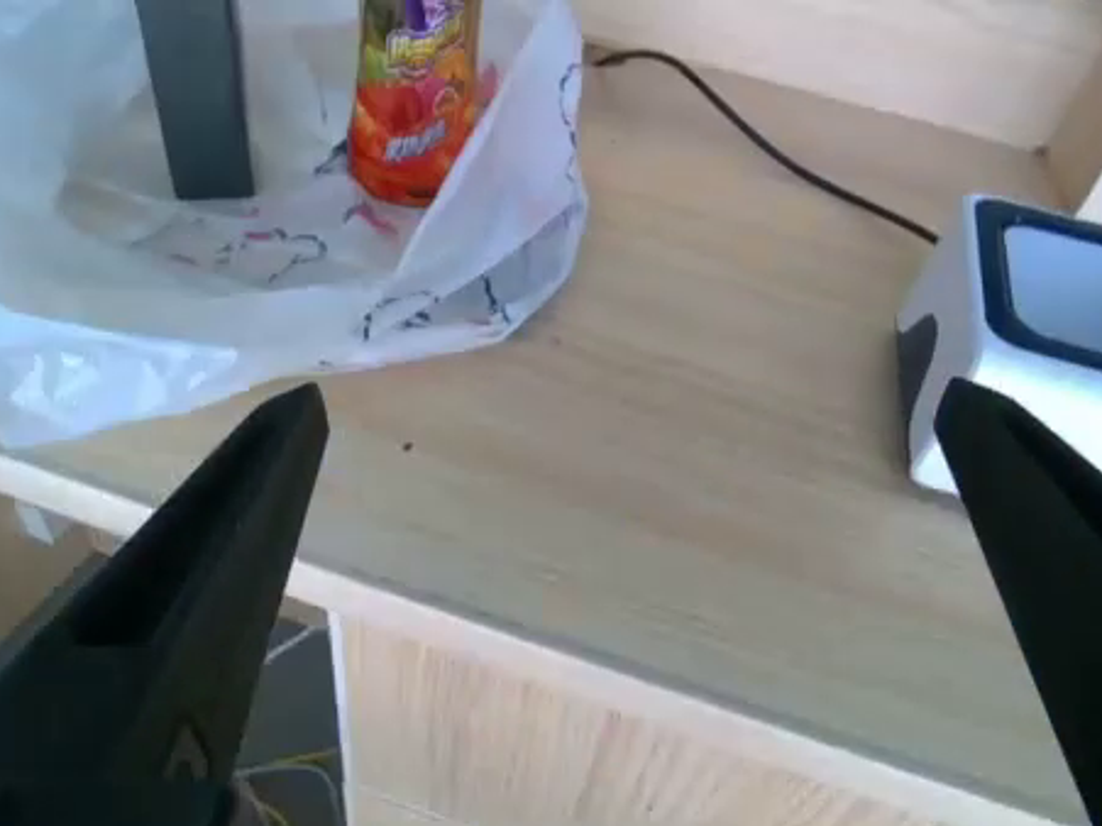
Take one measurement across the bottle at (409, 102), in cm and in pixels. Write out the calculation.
Actual size ≈ 4.9 cm
Opposite edges: (356, 101), (475, 104)
Size in the image = √((475 - 356)² + (104 - 101)²) = 119 px
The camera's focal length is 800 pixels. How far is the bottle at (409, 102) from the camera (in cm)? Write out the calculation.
Distance from the camera = focal length · actual size / size in the image = 800 · 4.9 / 119 = 32.9 cm
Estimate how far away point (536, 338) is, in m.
0.284
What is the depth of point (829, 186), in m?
0.395
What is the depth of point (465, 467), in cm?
23.8
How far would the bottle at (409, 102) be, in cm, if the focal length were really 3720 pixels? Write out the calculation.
Distance from the camera = focal length · actual size / size in the image = 3720 · 4.9 / 119 = 153.2 cm
